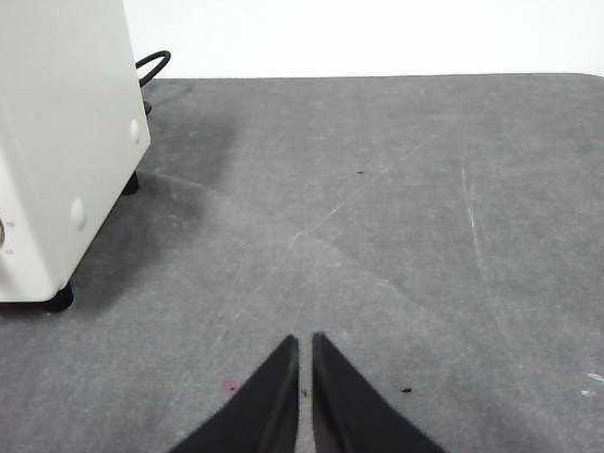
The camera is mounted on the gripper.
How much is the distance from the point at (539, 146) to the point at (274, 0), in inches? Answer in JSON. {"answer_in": 14.6}
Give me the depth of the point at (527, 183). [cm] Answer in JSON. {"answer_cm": 42.7}
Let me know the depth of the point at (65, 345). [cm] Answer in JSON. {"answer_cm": 27.6}
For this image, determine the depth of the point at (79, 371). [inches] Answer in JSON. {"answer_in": 10.3}
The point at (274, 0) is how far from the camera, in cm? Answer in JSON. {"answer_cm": 63.2}
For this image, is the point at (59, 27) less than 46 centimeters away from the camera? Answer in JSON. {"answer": true}
